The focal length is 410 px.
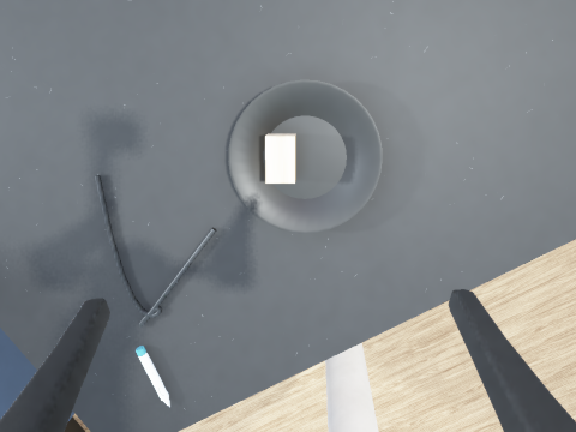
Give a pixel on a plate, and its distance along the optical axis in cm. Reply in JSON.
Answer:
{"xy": [322, 156], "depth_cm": 41.4}

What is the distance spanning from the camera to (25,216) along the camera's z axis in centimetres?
45.8

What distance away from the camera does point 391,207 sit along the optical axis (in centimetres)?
42.8

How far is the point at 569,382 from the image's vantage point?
56.76 inches

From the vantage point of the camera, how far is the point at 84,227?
1.499 feet

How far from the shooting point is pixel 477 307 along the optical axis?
11.9 cm

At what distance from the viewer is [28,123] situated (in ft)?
1.402

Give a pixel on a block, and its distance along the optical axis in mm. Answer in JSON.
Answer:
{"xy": [281, 157], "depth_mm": 388}

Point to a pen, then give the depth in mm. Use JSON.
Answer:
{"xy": [153, 375], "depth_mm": 495}

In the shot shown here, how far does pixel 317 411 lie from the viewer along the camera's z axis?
1544mm

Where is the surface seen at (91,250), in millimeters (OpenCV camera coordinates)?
(-222, 39, 464)

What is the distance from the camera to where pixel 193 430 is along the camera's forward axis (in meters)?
1.607

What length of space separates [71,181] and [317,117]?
0.892 feet

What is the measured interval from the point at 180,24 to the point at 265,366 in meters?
0.383

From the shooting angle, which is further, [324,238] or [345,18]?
[324,238]

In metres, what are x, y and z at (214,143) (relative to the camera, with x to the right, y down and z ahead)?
(-0.076, -0.074, 0.421)

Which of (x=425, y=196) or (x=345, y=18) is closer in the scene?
(x=345, y=18)

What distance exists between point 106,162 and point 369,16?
11.80 inches

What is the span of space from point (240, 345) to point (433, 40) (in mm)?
382
